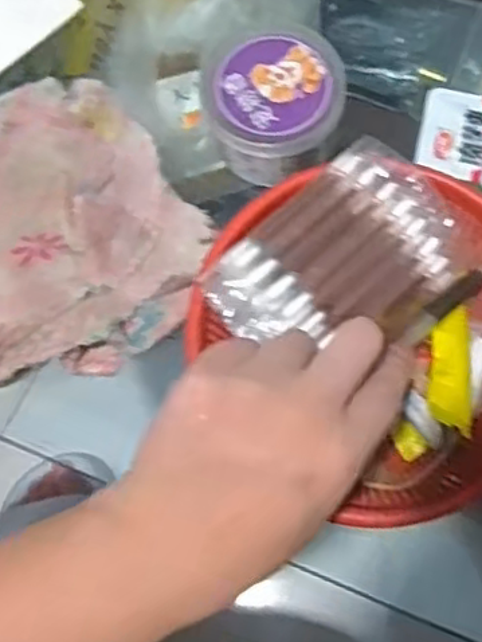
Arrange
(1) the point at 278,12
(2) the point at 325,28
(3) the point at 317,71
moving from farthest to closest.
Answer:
1. (2) the point at 325,28
2. (1) the point at 278,12
3. (3) the point at 317,71

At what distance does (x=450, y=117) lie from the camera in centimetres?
46.3

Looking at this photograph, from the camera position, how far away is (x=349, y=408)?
306 millimetres

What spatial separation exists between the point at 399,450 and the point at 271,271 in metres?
0.128

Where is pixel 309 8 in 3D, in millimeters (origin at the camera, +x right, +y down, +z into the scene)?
(52, -239, 587)

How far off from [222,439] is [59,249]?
0.650 feet

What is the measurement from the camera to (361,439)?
0.300m

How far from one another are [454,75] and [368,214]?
1.192 ft

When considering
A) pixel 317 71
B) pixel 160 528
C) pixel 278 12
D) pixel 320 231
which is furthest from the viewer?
pixel 278 12

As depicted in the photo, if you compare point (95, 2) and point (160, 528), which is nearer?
point (160, 528)

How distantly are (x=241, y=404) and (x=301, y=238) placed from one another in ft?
0.310

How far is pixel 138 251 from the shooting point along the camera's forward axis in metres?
0.450

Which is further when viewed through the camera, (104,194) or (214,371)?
(104,194)

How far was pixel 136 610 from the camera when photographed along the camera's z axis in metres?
0.299

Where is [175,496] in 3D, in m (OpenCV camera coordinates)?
(-0.022, 0.062, 0.295)

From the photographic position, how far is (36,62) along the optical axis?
61.9 centimetres

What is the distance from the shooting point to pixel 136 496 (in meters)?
0.297

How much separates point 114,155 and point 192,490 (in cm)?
24.3

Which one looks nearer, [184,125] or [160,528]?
[160,528]

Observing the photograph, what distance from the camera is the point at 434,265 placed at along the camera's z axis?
1.184ft

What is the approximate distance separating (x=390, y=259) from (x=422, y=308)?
3.7 centimetres

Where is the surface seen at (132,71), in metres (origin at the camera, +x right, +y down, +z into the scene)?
(-0.076, -0.178, 0.567)

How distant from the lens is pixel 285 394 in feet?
0.964
